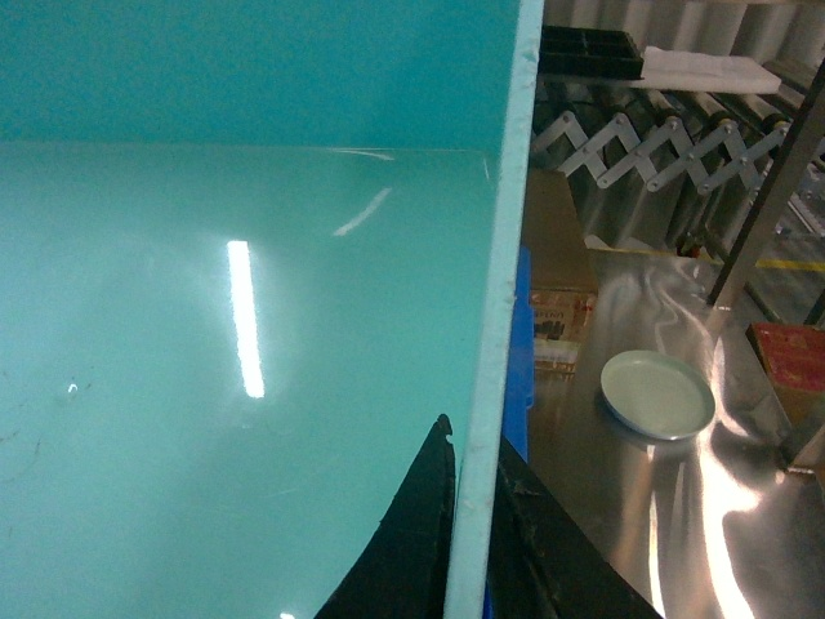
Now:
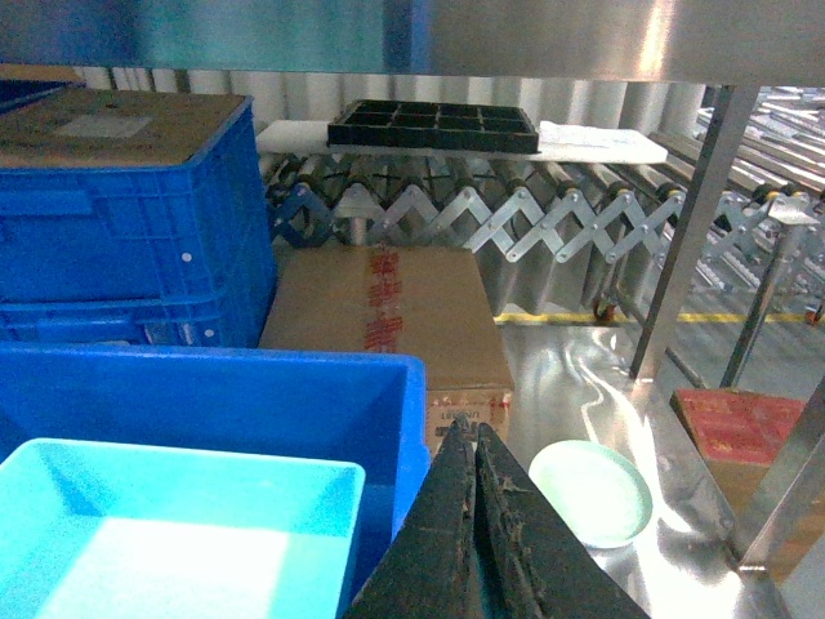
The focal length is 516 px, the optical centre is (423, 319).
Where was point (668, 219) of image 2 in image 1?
[770, 152]
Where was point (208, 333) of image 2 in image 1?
hidden
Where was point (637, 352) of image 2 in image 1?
[717, 282]
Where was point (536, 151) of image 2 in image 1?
[639, 77]
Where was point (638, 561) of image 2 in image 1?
[691, 452]
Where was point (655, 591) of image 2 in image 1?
[706, 477]
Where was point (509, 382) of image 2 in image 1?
[594, 289]
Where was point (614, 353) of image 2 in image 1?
[694, 282]
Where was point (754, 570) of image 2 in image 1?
[803, 472]
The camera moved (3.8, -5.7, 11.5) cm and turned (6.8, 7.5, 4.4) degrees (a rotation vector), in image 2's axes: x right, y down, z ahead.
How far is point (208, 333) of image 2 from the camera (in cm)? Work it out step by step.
Match in image 1: hidden, so can't triangulate
Depth by eye ≈ 65.4 cm
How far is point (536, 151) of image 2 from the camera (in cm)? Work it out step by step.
Match in image 1: (639, 77)
Lens distortion: small
With the camera's turn undone = (639, 77) rotated by (-6.8, -7.5, -4.4) degrees = (540, 144)
Disparity in y = 144 - 151 = -7 px, too small to triangulate
Depth by eye ≈ 112.7 cm
